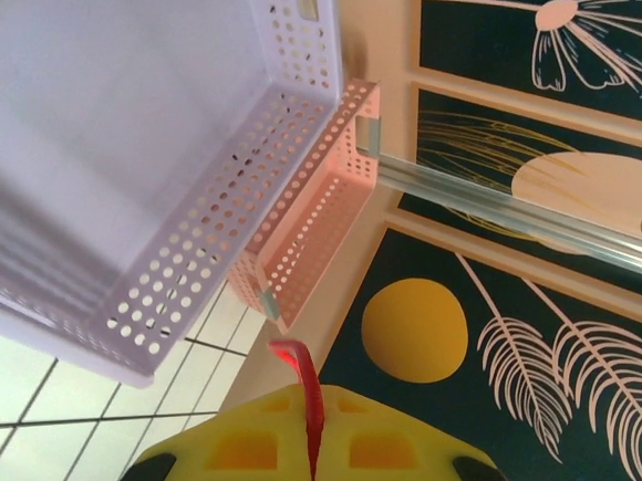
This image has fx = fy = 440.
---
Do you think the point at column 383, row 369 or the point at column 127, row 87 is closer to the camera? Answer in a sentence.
The point at column 127, row 87 is nearer the lens.
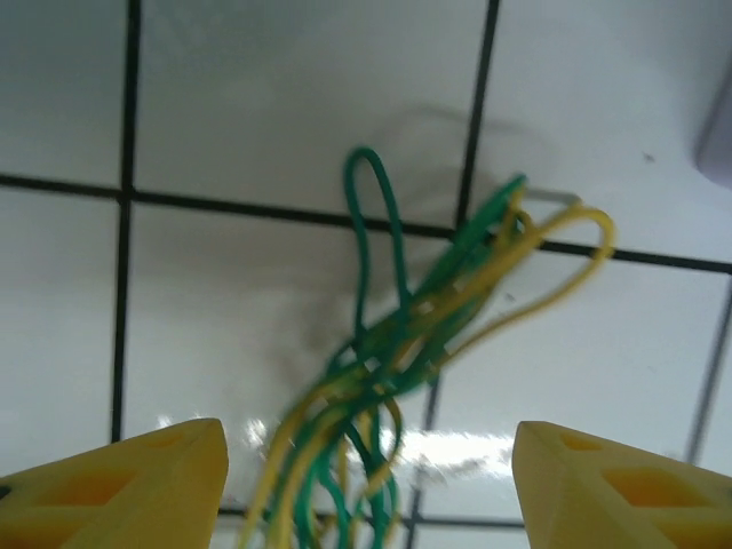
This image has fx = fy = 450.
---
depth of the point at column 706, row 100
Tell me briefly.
14.1 cm, roughly.
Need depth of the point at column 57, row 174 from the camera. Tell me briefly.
Estimated at 12.7 cm.
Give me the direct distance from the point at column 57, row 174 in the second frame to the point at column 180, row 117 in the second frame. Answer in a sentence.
The distance is about 3.8 cm.
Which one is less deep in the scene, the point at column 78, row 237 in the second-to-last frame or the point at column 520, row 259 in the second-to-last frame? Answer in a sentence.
The nearer one is the point at column 78, row 237 in the second-to-last frame.
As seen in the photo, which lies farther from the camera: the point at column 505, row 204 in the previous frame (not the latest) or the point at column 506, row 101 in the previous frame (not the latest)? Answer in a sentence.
It's the point at column 505, row 204 in the previous frame (not the latest).
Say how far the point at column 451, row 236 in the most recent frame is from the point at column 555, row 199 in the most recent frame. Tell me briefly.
About 3.5 cm.
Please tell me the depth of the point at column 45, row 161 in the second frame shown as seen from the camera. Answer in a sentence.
Its depth is about 12.7 cm.
